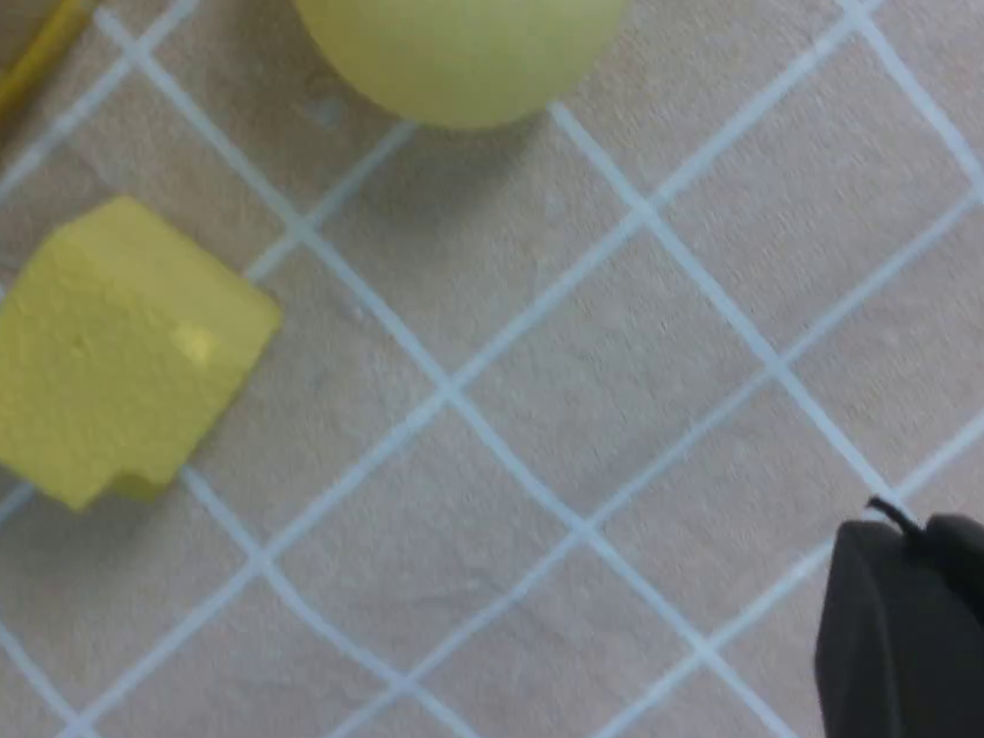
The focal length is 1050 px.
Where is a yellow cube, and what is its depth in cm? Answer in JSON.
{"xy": [107, 366], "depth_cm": 16.1}
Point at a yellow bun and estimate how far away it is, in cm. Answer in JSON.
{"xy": [456, 12], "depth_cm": 15.5}
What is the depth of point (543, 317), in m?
0.202
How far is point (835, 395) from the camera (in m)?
0.209
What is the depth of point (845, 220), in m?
0.202
